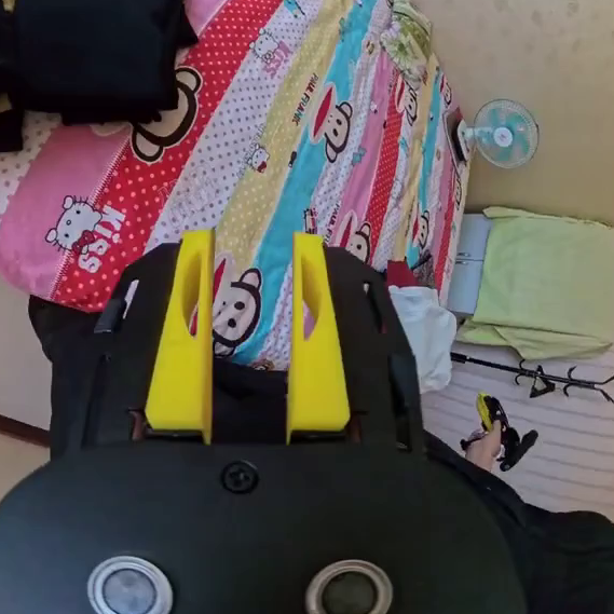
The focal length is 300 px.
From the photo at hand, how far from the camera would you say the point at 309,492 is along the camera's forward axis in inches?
2.09

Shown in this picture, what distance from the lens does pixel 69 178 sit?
0.288 meters

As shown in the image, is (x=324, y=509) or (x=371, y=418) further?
(x=371, y=418)

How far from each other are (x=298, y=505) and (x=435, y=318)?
73.4 cm

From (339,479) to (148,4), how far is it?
491mm

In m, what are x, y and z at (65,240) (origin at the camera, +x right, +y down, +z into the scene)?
(-0.313, -0.074, 0.306)

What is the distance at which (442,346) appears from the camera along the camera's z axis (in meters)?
0.742

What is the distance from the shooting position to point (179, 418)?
6.4 cm

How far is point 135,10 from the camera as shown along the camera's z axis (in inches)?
8.31

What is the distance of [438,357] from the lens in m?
0.739

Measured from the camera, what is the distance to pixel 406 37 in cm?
73.9

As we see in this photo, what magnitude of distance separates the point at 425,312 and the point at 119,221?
0.651m

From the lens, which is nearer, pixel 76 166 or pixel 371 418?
pixel 371 418

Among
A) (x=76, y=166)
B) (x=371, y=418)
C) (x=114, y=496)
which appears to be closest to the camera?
(x=114, y=496)

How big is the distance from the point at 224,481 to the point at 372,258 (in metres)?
0.792

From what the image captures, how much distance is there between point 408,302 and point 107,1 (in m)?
0.778

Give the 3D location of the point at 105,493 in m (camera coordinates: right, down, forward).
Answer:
(-0.035, 0.038, 0.044)

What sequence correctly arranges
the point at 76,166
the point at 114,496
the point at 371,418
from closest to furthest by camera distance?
1. the point at 114,496
2. the point at 371,418
3. the point at 76,166

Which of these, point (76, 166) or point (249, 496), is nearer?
point (249, 496)

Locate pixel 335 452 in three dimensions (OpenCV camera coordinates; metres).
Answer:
(0.006, 0.030, 0.059)

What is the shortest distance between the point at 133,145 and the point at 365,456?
0.452m

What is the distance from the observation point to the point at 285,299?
59.7cm

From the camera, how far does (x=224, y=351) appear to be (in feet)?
1.732
